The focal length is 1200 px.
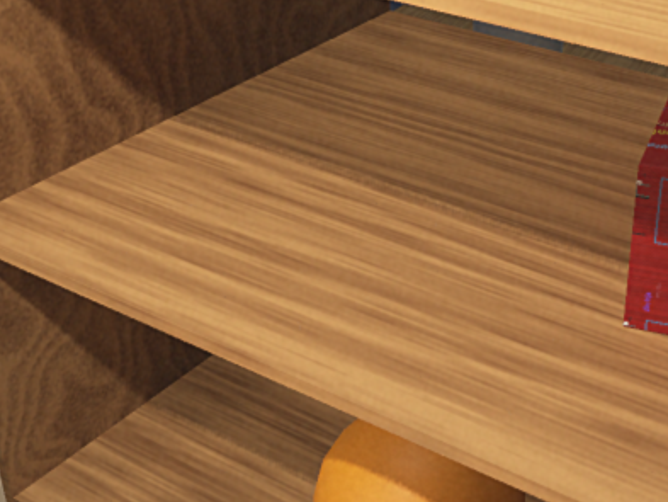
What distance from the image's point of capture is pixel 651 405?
0.366 m

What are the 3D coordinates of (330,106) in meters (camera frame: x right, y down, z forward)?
(-0.001, -0.068, 0.565)

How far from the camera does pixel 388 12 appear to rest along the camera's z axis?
2.198ft

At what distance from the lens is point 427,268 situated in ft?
1.444

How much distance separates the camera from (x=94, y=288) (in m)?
0.439

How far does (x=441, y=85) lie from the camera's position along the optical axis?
22.88 inches

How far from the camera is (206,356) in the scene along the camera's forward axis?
0.634 meters

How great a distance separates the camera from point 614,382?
1.236 ft

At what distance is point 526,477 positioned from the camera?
0.342 metres

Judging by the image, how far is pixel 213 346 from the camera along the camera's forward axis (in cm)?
40.8
